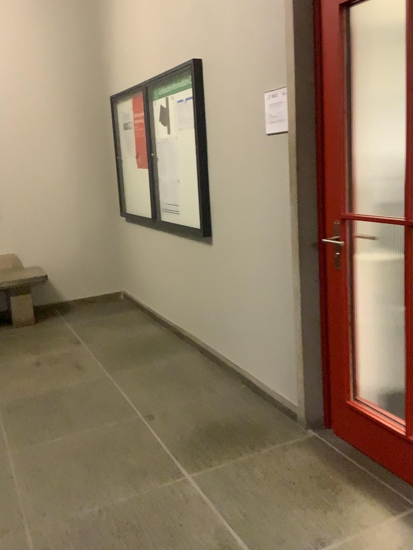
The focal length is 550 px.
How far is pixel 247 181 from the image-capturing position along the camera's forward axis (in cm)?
307

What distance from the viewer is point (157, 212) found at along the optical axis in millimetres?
4478

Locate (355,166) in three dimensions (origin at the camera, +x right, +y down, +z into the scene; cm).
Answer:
(67, -49, 244)

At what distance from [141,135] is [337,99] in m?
2.57

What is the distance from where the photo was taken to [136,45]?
14.6ft

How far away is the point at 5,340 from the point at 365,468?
3144mm

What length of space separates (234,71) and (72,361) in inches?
90.8

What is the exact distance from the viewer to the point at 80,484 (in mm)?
2480

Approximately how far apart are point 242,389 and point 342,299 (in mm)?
1117

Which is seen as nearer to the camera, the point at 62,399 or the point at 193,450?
the point at 193,450

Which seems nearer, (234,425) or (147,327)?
(234,425)

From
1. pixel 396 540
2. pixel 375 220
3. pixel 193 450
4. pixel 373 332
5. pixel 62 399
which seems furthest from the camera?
pixel 62 399

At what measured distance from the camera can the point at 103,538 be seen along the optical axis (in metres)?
2.12

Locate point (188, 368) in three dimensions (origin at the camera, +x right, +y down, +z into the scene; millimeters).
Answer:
(-123, 633, 3722)

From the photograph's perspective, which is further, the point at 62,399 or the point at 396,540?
the point at 62,399

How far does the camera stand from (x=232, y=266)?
3.39 metres

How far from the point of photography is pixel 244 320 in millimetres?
3324

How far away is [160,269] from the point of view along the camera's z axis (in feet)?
15.2

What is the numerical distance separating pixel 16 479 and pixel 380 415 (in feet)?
5.46

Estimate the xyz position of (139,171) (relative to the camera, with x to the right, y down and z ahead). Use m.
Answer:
(-0.59, -0.91, 4.76)

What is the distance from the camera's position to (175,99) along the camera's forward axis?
3.86 meters

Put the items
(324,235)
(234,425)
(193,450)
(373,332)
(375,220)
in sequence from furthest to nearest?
1. (373,332)
2. (234,425)
3. (193,450)
4. (324,235)
5. (375,220)

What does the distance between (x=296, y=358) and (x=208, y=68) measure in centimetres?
182
